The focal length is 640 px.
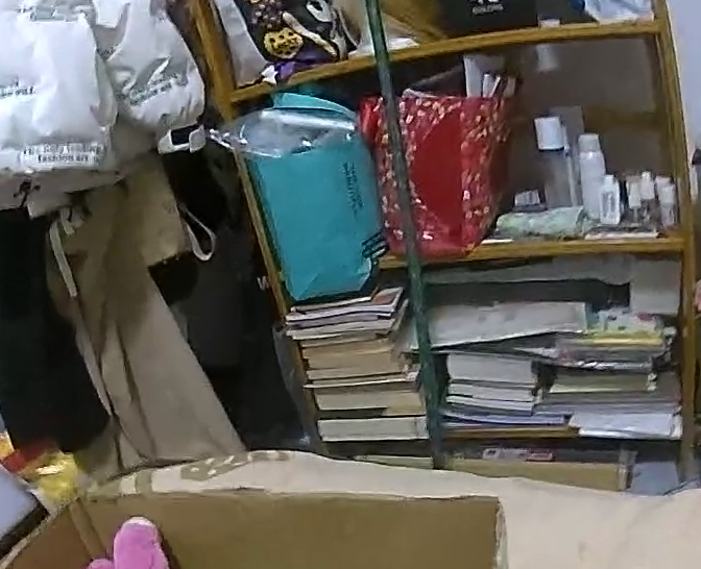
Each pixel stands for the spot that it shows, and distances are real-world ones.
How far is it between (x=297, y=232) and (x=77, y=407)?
1.590 ft

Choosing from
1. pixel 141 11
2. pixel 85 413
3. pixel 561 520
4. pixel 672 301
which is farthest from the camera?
pixel 85 413

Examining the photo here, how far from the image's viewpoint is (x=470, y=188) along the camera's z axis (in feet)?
3.13

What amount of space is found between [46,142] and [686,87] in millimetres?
1021

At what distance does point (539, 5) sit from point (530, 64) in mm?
248

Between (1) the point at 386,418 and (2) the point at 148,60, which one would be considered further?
(1) the point at 386,418

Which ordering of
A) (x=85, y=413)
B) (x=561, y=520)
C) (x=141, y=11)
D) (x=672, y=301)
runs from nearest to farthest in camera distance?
(x=561, y=520) → (x=141, y=11) → (x=672, y=301) → (x=85, y=413)

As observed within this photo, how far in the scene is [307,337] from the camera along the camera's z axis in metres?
1.09

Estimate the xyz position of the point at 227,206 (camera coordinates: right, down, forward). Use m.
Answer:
(-0.232, -0.155, 1.226)

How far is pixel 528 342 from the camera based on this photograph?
1026 millimetres

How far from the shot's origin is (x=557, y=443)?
1056mm

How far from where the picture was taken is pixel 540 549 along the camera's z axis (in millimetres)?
367

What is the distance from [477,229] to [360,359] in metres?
0.29

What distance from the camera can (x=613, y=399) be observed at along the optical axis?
3.293 ft

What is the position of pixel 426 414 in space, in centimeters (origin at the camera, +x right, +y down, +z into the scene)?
(12.8, 21.7, 106.7)

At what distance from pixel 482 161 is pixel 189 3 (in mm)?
524

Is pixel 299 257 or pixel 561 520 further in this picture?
pixel 299 257

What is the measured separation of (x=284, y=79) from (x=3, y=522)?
103.2cm

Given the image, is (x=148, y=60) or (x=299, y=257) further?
(x=299, y=257)

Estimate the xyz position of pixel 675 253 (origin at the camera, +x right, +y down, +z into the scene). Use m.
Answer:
(0.499, -0.071, 0.917)

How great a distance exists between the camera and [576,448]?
104.6cm

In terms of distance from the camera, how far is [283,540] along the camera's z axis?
0.976 ft

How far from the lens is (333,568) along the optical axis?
0.966 feet
